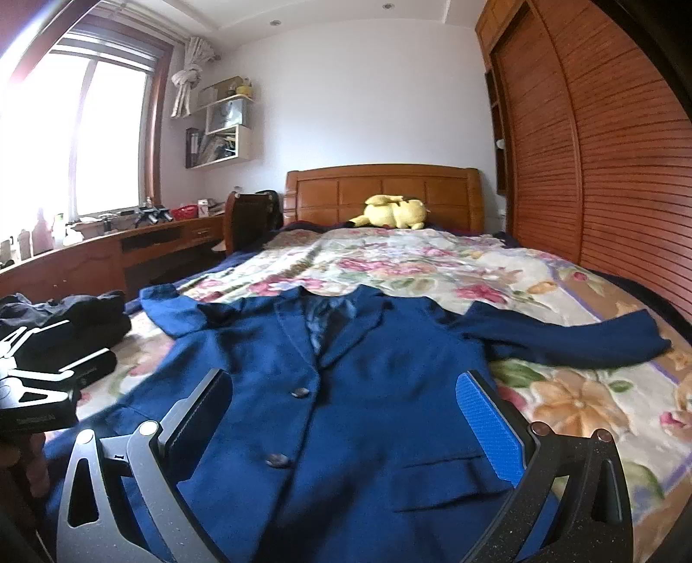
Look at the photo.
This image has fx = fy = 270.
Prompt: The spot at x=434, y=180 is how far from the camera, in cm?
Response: 165.0

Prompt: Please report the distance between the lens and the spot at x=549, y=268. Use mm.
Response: 591

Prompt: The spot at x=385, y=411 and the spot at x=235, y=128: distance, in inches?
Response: 84.5

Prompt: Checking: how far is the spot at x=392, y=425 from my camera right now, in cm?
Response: 23.8

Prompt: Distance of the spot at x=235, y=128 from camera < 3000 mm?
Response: yep

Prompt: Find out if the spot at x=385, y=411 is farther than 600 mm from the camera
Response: nope

